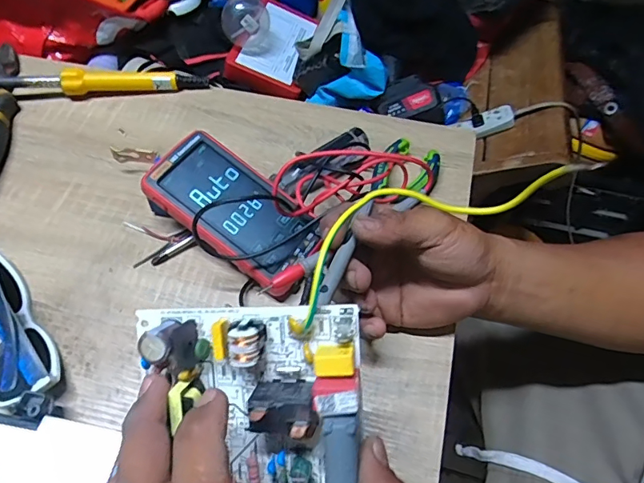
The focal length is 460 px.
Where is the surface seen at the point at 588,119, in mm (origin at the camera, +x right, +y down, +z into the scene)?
(555, -254, 978)

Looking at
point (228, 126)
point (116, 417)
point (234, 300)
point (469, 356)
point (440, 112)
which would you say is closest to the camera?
point (116, 417)

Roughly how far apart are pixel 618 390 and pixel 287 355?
392 millimetres

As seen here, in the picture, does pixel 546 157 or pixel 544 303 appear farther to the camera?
pixel 546 157

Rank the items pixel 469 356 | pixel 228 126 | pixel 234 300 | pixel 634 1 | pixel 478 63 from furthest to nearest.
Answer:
pixel 634 1 > pixel 478 63 > pixel 469 356 > pixel 228 126 > pixel 234 300

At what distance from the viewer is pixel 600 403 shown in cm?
45.6

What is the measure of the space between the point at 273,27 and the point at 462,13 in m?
0.396

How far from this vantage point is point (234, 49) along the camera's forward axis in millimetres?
933

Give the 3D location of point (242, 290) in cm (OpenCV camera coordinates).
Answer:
(-6.7, 4.1, 38.7)

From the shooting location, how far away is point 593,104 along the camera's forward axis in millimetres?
963

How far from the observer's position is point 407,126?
48.2 cm

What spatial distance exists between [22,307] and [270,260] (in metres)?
0.203

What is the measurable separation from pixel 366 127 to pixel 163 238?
0.233 metres

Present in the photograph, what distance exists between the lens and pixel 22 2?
817mm

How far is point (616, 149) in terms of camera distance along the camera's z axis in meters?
0.998

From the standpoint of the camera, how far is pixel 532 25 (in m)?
0.934

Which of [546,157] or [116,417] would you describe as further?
[546,157]

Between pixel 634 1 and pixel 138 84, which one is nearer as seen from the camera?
pixel 138 84

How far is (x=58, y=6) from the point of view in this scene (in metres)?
0.822

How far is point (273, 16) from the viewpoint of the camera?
3.327ft

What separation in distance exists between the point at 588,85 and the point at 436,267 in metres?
0.865

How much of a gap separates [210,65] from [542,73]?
0.664 meters

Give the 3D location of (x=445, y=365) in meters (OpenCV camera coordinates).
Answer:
(0.094, 0.094, 0.354)
